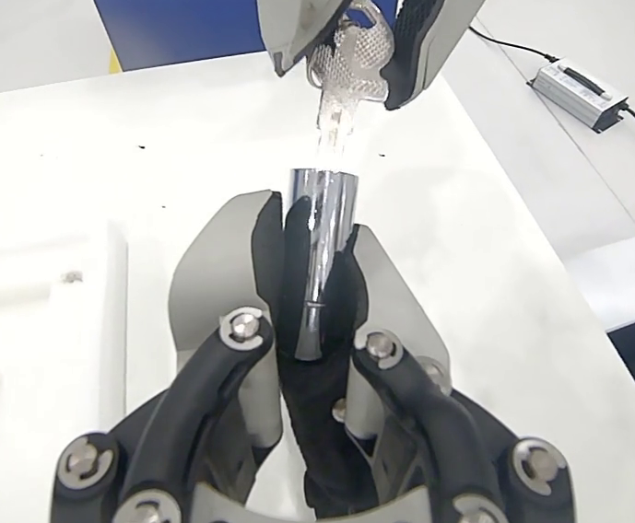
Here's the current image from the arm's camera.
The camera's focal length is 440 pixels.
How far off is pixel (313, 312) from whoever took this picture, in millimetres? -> 112 millimetres from the camera.
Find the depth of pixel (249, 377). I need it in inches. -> Around 3.2 inches.
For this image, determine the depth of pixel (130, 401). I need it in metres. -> Its depth is about 0.329 metres.
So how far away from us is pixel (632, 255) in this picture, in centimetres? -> About 71.4 centimetres from the camera.
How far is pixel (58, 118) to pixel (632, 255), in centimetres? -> That's roughly 86.6 centimetres.
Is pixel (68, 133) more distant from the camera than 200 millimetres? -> Yes
